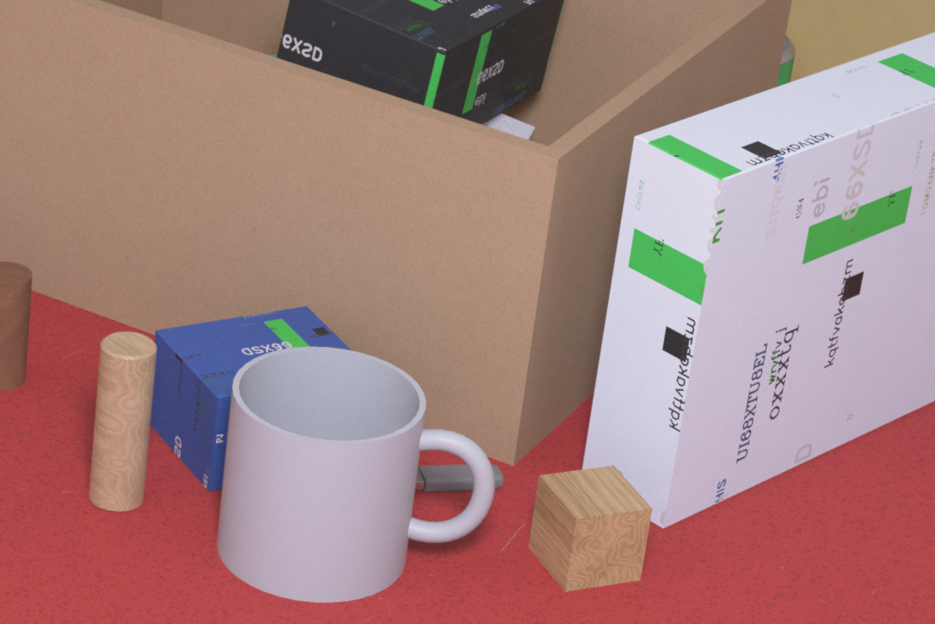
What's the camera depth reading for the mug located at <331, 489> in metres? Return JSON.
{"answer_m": 1.52}

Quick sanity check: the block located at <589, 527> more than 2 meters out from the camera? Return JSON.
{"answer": false}

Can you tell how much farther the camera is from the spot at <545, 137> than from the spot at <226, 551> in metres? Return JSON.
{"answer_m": 0.38}

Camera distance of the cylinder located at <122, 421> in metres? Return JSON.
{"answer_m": 1.57}

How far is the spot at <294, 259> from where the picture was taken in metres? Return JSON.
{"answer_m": 1.69}

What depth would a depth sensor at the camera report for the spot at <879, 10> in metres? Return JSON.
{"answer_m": 2.20}

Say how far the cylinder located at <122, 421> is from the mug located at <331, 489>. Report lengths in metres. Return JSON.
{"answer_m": 0.12}

